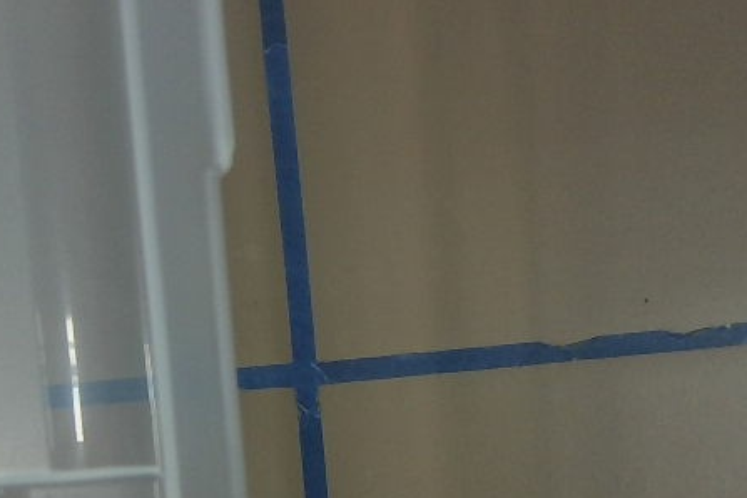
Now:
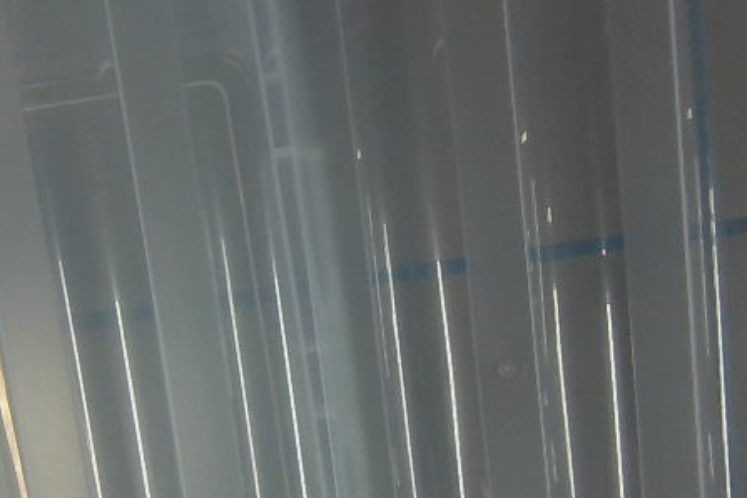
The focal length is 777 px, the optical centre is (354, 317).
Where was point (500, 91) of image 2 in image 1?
out of view
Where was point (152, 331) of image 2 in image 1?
out of view
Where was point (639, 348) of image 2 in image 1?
out of view
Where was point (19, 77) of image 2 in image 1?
out of view
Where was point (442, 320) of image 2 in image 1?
out of view
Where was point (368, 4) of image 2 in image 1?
out of view
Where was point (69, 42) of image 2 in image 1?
out of view
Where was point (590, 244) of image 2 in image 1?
out of view
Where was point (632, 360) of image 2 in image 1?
out of view
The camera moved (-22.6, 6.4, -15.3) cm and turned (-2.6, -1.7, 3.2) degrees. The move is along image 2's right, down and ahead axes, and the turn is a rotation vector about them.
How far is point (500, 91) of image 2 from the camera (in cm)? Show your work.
Match in image 1: out of view, so can't triangulate
Depth by eye ≈ 30.1 cm
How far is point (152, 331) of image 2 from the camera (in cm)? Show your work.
Match in image 1: out of view, so can't triangulate
Depth by eye ≈ 31.2 cm
